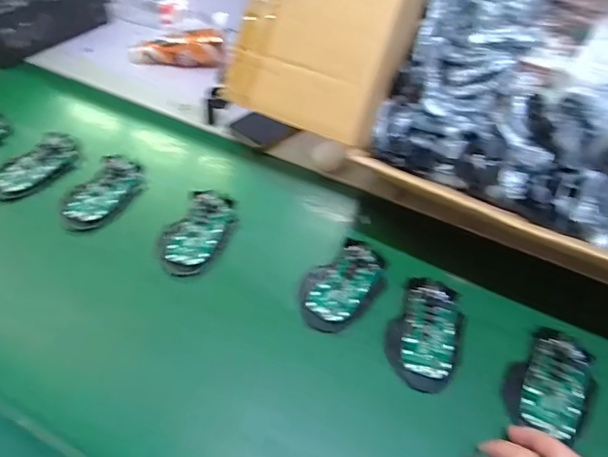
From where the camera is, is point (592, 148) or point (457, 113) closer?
point (592, 148)

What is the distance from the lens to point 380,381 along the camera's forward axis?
1.453ft

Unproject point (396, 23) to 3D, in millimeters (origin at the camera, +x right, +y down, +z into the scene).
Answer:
(91, -203, 409)

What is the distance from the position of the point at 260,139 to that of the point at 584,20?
0.433 meters

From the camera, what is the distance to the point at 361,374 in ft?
1.476

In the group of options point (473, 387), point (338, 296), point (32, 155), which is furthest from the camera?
point (32, 155)

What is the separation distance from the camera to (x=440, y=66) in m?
0.483

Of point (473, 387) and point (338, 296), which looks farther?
point (338, 296)

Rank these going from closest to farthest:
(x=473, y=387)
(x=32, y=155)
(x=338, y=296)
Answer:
(x=473, y=387)
(x=338, y=296)
(x=32, y=155)

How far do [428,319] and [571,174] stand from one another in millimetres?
217

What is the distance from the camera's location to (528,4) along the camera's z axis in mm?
445

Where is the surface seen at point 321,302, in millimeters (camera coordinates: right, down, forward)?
(18, 75, 467)

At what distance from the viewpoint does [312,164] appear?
1.977 feet

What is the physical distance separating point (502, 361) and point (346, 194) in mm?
277

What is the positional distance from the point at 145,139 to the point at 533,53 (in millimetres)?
521

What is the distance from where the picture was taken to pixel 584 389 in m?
0.427

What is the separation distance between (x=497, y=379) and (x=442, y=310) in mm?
79

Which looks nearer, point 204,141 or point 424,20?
point 424,20

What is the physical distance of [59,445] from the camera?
38.8 centimetres

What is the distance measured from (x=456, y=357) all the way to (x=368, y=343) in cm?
8.7

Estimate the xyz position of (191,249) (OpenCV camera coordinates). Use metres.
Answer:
(-0.126, 0.022, 0.495)

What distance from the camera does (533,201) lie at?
0.458 meters

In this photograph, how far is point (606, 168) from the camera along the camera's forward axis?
1.426 ft
